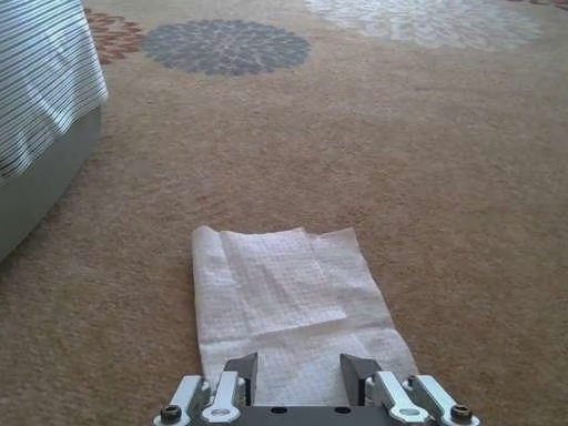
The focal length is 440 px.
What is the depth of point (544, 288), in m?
0.296
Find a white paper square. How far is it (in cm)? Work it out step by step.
Location: (290, 303)
Endpoints: (195, 315), (389, 315)
Size in pixels = 389 - 195 = 194 px
Physical size ≈ 11.7 cm
Depth = focal length · physical size / size in pixels = 440 · 11.7 / 194 = 26.5 cm
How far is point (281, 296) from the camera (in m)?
0.269
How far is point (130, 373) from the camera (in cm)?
22.8
